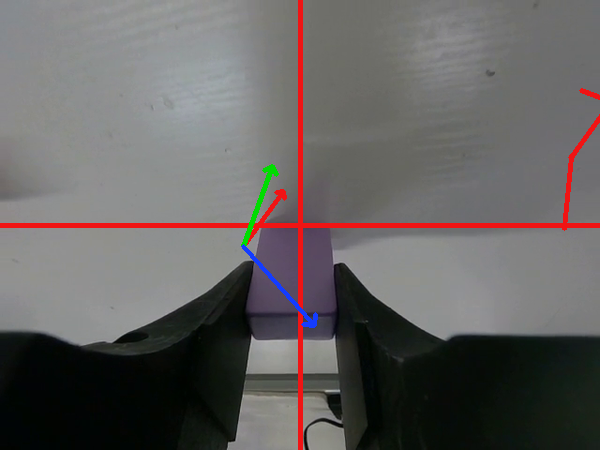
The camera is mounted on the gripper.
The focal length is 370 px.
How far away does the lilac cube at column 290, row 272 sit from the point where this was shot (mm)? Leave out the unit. 135
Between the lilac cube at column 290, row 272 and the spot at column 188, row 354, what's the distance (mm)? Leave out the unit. 70
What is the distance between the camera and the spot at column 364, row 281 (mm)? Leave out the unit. 194
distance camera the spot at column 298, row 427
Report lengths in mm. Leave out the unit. 468
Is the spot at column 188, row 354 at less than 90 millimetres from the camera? Yes.
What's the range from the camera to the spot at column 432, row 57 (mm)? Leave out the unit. 99
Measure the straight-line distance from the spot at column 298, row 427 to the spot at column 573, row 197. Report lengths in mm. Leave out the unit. 444
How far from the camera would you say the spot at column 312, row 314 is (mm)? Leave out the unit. 121
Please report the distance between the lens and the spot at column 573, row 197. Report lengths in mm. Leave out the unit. 137
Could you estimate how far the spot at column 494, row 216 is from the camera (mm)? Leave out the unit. 148
